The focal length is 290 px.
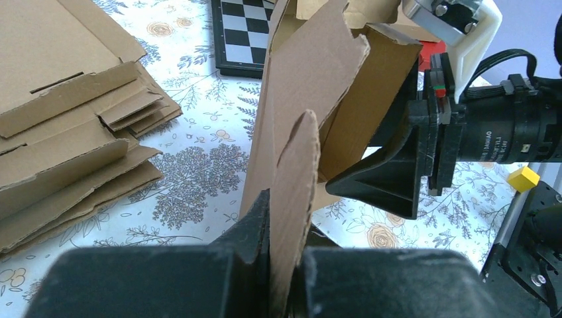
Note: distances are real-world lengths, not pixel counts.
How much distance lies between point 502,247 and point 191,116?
1.386ft

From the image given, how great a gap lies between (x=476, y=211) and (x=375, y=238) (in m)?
0.17

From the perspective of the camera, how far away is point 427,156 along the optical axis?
7.44 inches

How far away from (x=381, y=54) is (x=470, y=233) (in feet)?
0.92

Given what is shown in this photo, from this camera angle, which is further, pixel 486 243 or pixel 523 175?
pixel 523 175

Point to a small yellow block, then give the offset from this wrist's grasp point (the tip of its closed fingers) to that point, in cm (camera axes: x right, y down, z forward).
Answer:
(523, 177), offset (35.7, 0.5, 26.5)

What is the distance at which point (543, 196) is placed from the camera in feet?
1.37

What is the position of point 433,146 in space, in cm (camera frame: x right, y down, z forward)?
(9.7, -1.0, 18.2)

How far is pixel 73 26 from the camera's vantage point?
0.33 meters

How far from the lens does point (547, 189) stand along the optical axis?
432mm

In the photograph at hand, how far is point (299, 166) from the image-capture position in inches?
2.74

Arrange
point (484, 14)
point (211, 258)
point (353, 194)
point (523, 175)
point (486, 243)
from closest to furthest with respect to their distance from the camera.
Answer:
point (211, 258) < point (484, 14) < point (353, 194) < point (486, 243) < point (523, 175)

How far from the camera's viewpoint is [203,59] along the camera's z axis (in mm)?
399

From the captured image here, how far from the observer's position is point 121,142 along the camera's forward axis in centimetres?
20.8

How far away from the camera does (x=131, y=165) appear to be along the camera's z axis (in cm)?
23.3

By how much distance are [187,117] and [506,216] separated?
0.45 meters

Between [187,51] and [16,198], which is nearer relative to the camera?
[16,198]

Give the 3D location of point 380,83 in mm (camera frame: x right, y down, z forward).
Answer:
(77, -62, 224)
